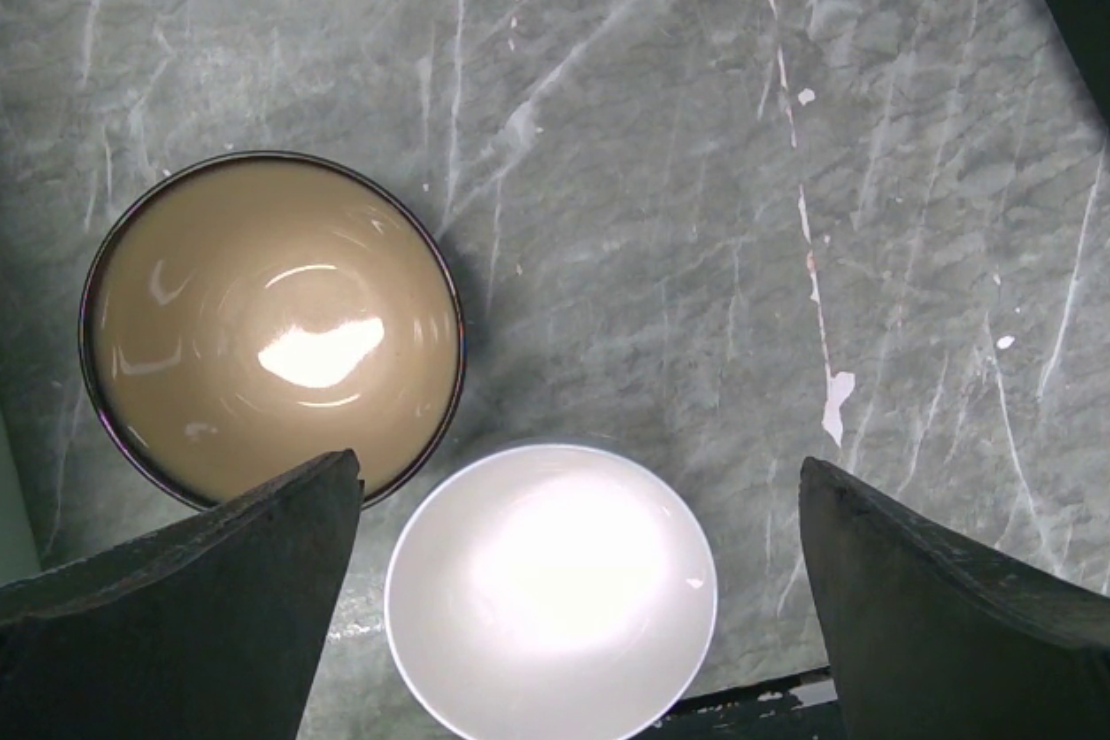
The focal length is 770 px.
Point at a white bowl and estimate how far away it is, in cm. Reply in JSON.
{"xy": [549, 581], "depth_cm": 32.1}
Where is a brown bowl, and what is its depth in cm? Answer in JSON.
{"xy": [273, 312], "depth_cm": 29.5}
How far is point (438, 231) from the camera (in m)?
0.315
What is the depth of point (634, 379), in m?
0.330
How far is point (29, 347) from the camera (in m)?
0.303
